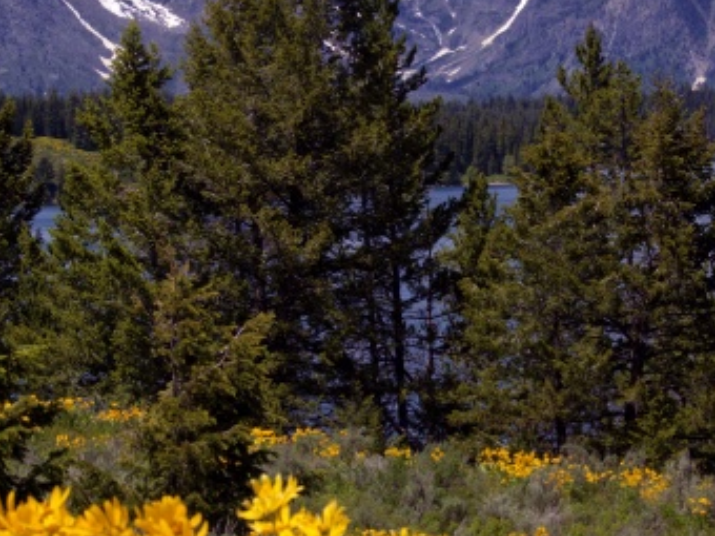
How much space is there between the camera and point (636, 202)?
19.2 meters

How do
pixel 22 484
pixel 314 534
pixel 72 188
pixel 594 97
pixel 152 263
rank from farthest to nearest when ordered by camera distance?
pixel 72 188 → pixel 594 97 → pixel 152 263 → pixel 22 484 → pixel 314 534

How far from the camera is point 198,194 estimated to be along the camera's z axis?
20.9 m

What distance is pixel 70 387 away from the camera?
896 inches

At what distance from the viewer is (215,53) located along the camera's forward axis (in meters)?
20.7

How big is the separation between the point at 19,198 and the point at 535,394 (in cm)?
1441

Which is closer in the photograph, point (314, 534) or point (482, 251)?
point (314, 534)

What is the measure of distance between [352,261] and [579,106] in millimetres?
6413

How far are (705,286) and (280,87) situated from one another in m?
8.10

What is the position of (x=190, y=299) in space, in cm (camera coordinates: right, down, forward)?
(-139, 25, 968)

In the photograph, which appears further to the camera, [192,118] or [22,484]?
[192,118]

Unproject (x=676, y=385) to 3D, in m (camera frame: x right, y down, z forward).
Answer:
(5.50, 2.02, 19.57)

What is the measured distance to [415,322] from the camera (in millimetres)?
25679

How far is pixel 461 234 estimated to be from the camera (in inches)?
959

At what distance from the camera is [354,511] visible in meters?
10.8

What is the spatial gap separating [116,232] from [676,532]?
14733 millimetres

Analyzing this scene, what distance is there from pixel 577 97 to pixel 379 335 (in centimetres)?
684

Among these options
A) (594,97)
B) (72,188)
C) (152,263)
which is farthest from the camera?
(72,188)

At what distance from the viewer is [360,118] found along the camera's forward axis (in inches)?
810

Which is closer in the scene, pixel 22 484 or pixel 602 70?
pixel 22 484

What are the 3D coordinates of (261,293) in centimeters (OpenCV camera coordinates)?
(-166, 42, 2013)

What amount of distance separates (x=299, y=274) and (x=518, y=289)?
12.6ft

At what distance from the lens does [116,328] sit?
21863 mm
